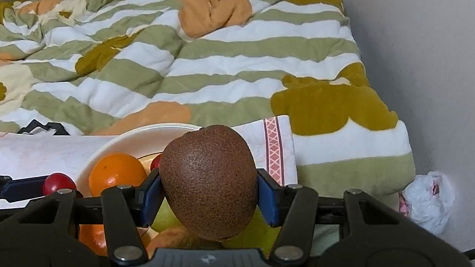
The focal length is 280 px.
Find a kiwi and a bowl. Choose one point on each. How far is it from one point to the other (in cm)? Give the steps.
Kiwi: at (206, 168), depth ≈ 11.9 cm
Bowl: at (147, 140), depth ≈ 28.8 cm
Offset in the image plane ≈ 6.4 cm
Depth offset = 28.8 - 11.9 = 16.9 cm
Distance = √(offset in the image plane² + depth offset²) = √(6.4² + 16.9²) = 18.1 cm
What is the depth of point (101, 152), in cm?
27.2
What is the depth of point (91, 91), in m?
0.589
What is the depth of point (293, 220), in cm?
7.4
